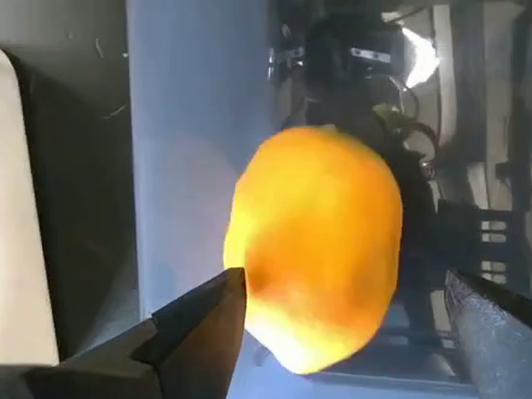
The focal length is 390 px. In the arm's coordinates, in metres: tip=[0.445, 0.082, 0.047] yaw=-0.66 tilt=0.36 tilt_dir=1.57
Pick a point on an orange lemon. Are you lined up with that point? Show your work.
Orange lemon: pixel (319, 247)
Where the gripper would land: (351, 288)
Gap right in the picture ≈ -0.008 m
Gap up in the picture ≈ 0.013 m
Picture right, in the arm's axes = (cos(yaw), sin(yaw)) = (cos(-0.66), sin(-0.66)) = (0.790, -0.613)
Picture up, in the arm's axes = (-sin(yaw), cos(yaw)) = (0.613, 0.790)
Move = gap right * picture right + gap up * picture up = -0.008 * (0.790, -0.613) + 0.013 * (0.613, 0.790) = (0.002, 0.015) m
New position = tip + move = (0.445, 0.082) + (0.002, 0.015) = (0.447, 0.097) m
Length of the move = sqrt(0.002^2 + 0.015^2) = 0.015 m
Lined up (within 0.02 m)? 0.015 < 0.02, so yes
